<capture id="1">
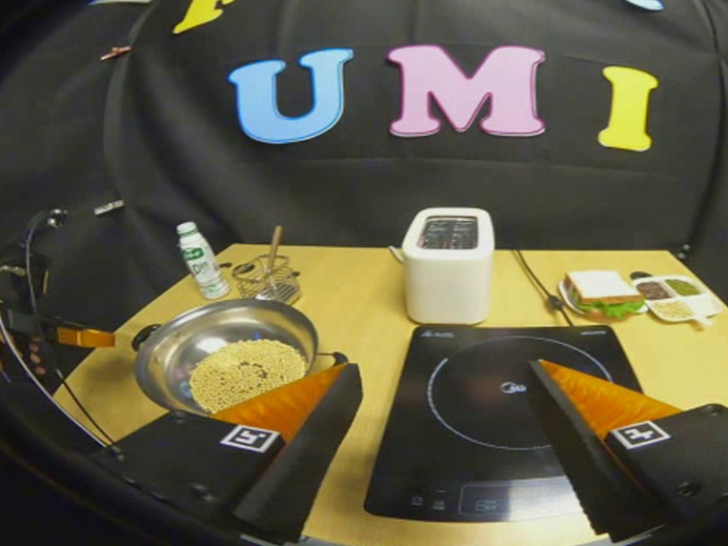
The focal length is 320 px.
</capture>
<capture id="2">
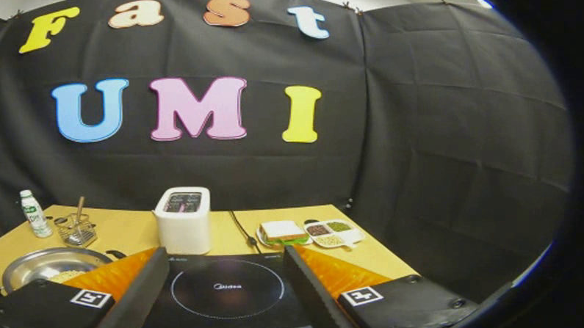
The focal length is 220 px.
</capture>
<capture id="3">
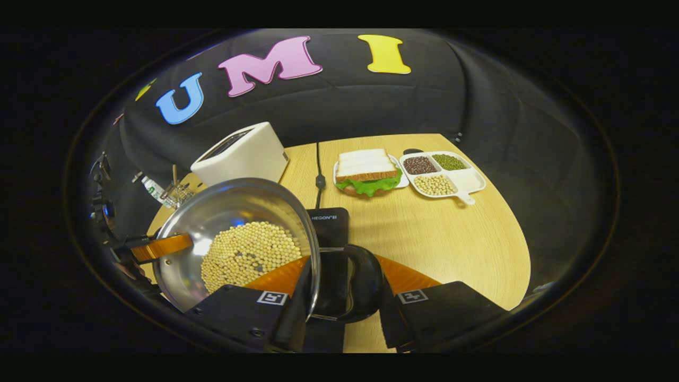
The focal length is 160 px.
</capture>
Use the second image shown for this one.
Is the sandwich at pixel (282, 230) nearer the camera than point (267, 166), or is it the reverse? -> sandwich at pixel (282, 230)
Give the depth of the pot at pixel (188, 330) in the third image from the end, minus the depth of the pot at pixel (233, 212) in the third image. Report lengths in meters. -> 0.241
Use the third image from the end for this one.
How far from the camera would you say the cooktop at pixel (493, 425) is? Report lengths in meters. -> 0.257
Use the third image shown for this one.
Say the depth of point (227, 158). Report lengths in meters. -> 0.200
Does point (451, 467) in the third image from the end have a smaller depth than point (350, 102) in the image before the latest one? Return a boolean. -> True
